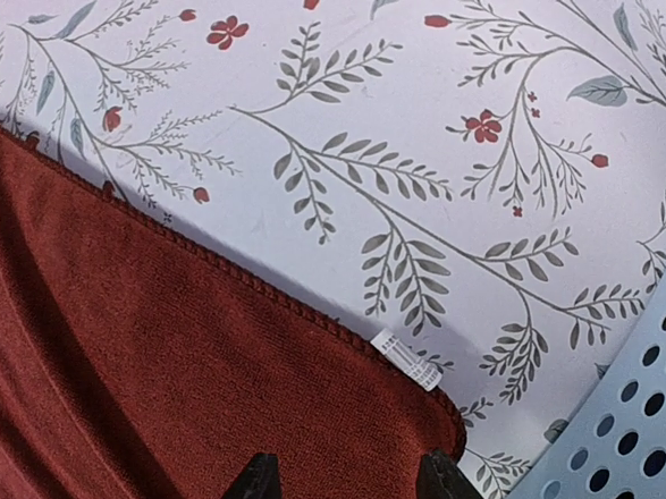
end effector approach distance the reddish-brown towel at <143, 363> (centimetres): 4.5
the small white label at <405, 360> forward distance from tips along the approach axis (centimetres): 4.3
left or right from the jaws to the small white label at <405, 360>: right
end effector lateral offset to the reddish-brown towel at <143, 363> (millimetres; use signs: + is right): -80
